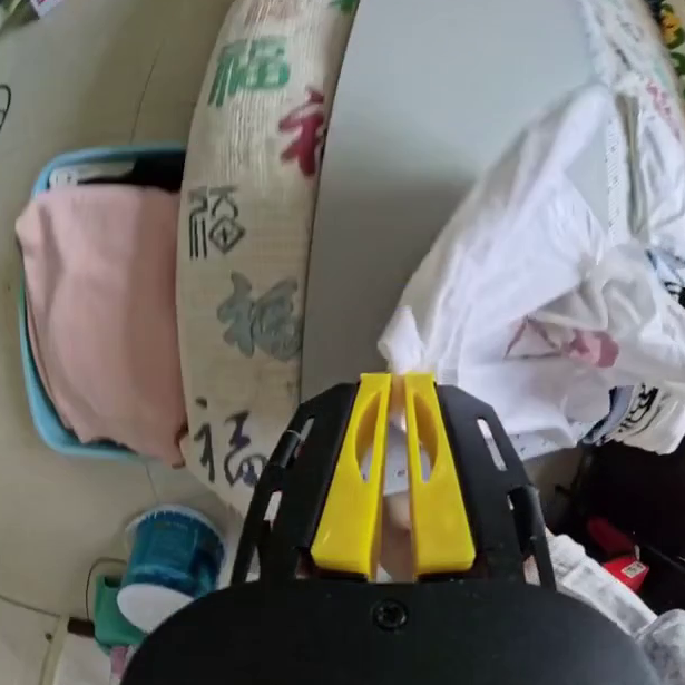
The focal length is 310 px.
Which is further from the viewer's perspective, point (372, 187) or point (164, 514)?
point (164, 514)

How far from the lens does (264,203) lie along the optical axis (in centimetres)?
32.4

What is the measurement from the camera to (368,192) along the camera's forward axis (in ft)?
1.09

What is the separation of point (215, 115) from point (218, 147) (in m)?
0.05

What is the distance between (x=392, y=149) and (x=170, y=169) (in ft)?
1.38

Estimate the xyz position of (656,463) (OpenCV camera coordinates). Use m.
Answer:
(1.411, 0.537, 0.870)

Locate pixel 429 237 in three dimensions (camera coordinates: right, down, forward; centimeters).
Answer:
(9.9, -12.5, 35.0)

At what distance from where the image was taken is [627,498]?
99.4 cm

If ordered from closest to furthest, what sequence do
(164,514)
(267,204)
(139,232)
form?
(267,204) < (139,232) < (164,514)

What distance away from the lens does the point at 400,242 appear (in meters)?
0.34

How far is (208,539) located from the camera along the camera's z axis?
2.809ft

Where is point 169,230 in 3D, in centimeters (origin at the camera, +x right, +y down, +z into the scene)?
(-24.8, -16.0, 40.2)

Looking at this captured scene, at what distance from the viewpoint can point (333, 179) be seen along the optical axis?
1.061 feet

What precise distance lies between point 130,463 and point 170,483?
0.15 m

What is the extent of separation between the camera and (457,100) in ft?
1.10

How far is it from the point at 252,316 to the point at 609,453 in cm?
185.0

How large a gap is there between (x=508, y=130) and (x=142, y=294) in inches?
22.65

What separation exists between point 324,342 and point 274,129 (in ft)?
0.83

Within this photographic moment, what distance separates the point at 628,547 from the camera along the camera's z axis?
74.0 centimetres

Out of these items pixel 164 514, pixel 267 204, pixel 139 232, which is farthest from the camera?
pixel 164 514

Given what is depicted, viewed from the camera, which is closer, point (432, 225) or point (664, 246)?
point (432, 225)

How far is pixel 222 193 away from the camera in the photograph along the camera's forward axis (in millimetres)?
321

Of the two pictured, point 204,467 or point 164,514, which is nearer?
point 204,467
